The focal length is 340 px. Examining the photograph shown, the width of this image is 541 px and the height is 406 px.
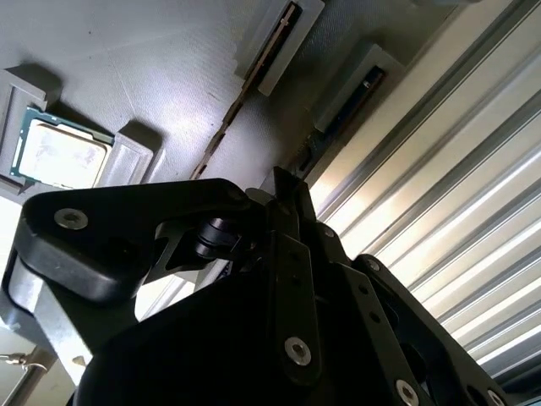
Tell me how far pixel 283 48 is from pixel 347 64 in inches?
1.15

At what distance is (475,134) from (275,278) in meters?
0.133

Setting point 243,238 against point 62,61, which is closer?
point 243,238

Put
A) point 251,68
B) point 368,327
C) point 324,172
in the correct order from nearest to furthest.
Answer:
point 368,327 < point 251,68 < point 324,172

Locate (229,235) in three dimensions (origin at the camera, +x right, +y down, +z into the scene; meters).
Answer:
(-0.013, 0.011, 0.106)

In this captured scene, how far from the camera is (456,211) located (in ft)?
0.581

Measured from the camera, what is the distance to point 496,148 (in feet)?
0.522

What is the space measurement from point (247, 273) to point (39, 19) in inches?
5.05

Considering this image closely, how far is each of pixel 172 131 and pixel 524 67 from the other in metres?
0.154

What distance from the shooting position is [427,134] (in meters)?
0.156

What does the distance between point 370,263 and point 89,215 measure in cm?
8.7

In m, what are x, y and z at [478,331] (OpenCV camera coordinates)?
(0.143, 0.089, 0.226)

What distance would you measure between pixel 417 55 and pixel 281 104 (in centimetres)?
6.0

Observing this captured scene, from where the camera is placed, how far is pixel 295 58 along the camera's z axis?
0.136 m

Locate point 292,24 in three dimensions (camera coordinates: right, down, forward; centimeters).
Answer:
(0.8, -6.4, 11.9)

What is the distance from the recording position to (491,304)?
212mm

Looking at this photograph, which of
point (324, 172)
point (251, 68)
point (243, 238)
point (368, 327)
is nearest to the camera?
point (368, 327)

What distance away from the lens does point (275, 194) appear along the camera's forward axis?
132 mm

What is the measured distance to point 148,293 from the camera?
0.694ft

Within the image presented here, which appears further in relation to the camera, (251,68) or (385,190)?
(385,190)

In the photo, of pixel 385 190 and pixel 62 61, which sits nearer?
pixel 62 61

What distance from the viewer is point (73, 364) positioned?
0.210ft

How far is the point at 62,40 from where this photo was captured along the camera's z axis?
0.132m
